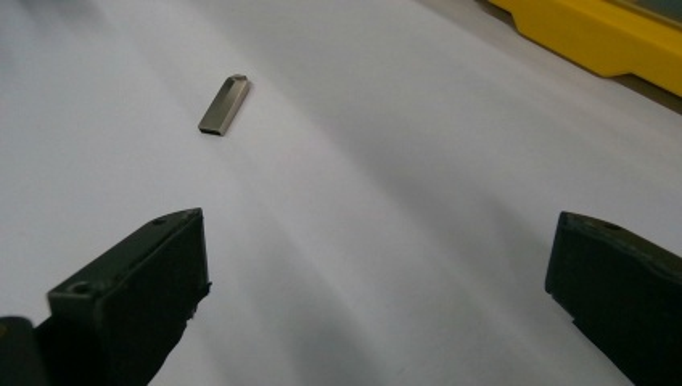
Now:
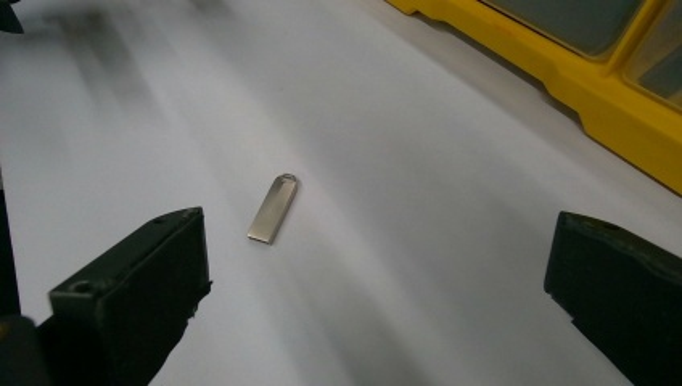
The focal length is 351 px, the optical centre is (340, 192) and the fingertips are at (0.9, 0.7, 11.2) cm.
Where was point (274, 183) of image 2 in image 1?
[224, 84]
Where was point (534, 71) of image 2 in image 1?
out of view
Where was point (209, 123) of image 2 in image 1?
[160, 39]
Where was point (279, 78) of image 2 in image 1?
out of view
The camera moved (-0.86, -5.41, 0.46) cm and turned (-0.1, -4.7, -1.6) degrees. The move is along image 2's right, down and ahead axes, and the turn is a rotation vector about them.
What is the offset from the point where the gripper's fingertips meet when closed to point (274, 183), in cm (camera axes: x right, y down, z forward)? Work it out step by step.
In image 1: (224, 84)
Lens distortion: small
With the camera's turn undone = (224, 84) rotated by (0.1, 4.7, 1.6) degrees = (258, 83)
Shift in y = 83 - 183 = -100 px
Pixels from centre = 83 - 192 = -109 px
Depth = (focal length * move down - pixels from centre * move ahead) / shift = (351 * (-5.41) - (-109) * 0.46) / (-100) = (-1898.91 - (-50.14)) / (-100) = -1848.77 / (-100) = 18.5 cm
Right of the camera = (x - centre x) * depth / focal length = (274 - 340) * 18.5 / 351 = -3.5 cm
Down from the camera = (y - centre y) * depth / focal length = (183 - 192) * 18.5 / 351 = -0.5 cm
From the fingertips = (right, down, depth) - fingertips = (-3.5, -0.5, 18.5) - (0.9, 0.7, 11.2) = (-4.4, -1.2, 7.3) cm
Between the fingers? no
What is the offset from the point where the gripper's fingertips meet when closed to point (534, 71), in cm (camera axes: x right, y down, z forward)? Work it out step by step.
In image 1: out of view, so can't triangulate
Depth: about 18.6 cm
Right of the camera = (x - centre x) * depth / focal length = (534 - 340) * 18.6 / 351 = 10.3 cm
Down from the camera = (y - centre y) * depth / focal length = (71 - 192) * 18.6 / 351 = -6.4 cm
From the fingertips = (right, down, depth) - fingertips = (10.3, -6.4, 18.6) - (0.9, 0.7, 11.2) = (9.4, -7.1, 7.4) cm
Between the fingers? no
